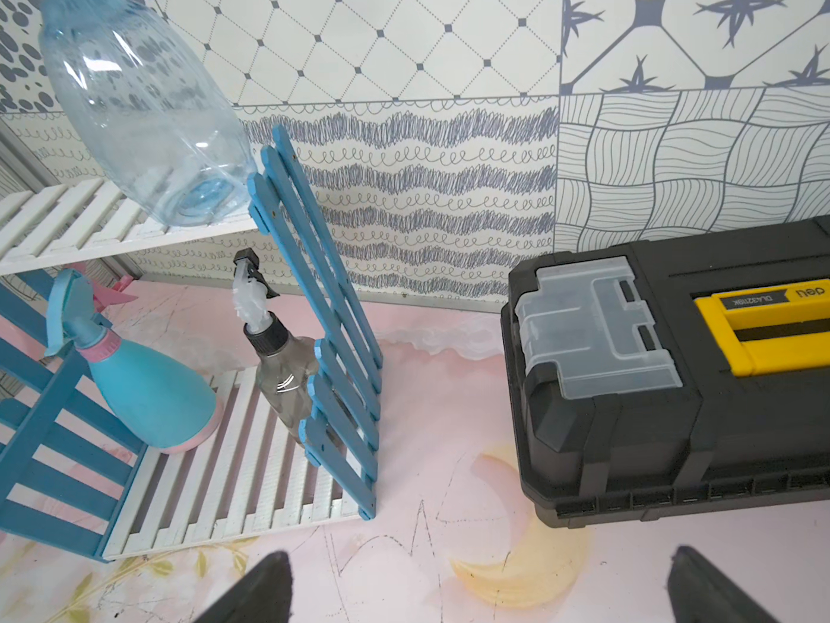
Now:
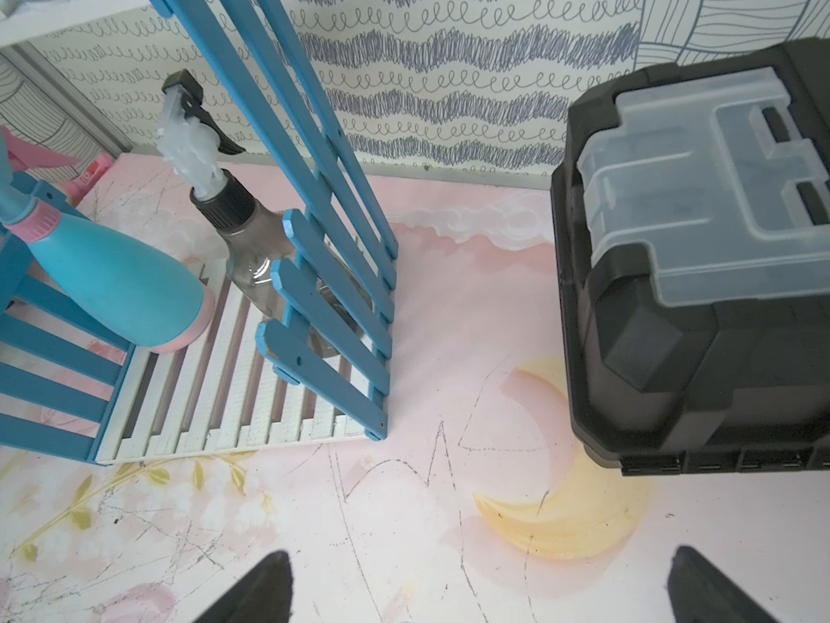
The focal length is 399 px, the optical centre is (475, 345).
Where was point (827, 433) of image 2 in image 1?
[676, 477]
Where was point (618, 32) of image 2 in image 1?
[541, 217]
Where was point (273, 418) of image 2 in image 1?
[276, 505]
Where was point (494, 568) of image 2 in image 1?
[469, 621]
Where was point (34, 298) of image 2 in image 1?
[77, 409]
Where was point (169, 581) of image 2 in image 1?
out of view
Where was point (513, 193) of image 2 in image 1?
[473, 316]
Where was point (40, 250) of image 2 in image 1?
[98, 369]
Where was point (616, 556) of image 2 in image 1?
[565, 600]
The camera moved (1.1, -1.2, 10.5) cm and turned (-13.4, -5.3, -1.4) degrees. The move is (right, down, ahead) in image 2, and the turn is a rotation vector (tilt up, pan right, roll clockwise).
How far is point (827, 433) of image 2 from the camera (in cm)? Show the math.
Same point in image 1: (676, 477)
Lens distortion: small, but non-square pixels can throw off triangulation
Depth by eye ~ 18.1 cm
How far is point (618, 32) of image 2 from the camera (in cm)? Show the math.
Same point in image 1: (541, 217)
Lens distortion: small, but non-square pixels can throw off triangulation
Depth by eye ~ 32.9 cm
